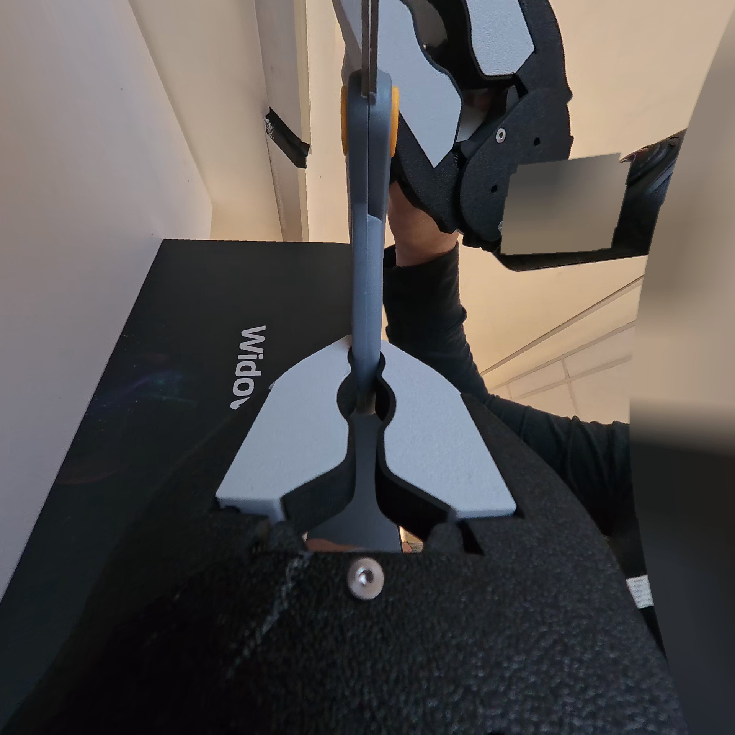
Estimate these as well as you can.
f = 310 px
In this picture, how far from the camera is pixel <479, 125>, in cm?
16.3 centimetres.

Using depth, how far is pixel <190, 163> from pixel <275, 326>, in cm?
39.5 centimetres.

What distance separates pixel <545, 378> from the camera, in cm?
210.5 centimetres.

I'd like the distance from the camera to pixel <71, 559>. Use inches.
8.3 inches.

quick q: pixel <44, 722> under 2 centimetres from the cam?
No.

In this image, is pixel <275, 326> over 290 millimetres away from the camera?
Yes.

